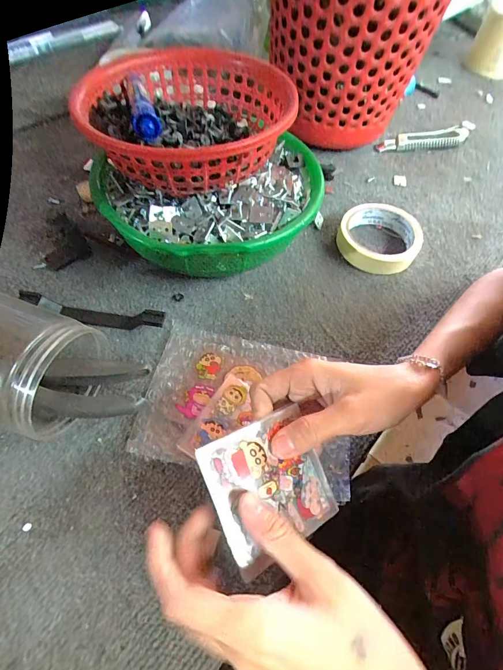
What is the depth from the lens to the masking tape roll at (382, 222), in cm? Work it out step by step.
Opposite edges: (336, 239), (424, 239)
Actual size across the line of sight ≈ 10.3 cm
Apparent size = 424 − 336 = 88 px
Focal length ≈ 360 px
Distance from the camera = focal length × actual size / apparent size = 360 × 10.3 / 88 = 42.1 cm
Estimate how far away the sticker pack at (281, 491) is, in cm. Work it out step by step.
Opposite edges: (219, 438), (269, 566)
Actual size across the line of sight ≈ 8.4 cm
Apparent size = √((269 − 219)² + (566 − 438)²) = 137 px
Distance from the camera = focal length × actual size / apparent size = 360 × 8.4 / 137 = 22.1 cm
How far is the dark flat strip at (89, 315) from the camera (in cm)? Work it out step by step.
Opposite edges: (18, 298), (164, 321)
Actual size across the line of sight ≈ 14.1 cm
Apparent size = √((164 − 18)² + (321 − 298)²) = 148 px
Distance from the camera = focal length × actual size / apparent size = 360 × 14.1 / 148 = 34.3 cm
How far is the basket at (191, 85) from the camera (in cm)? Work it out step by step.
Opposite edges: (68, 111), (298, 111)
Actual size across the line of sight ≈ 22.7 cm
Apparent size = 298 − 68 = 230 px
Distance from the camera = focal length × actual size / apparent size = 360 × 22.7 / 230 = 35.5 cm
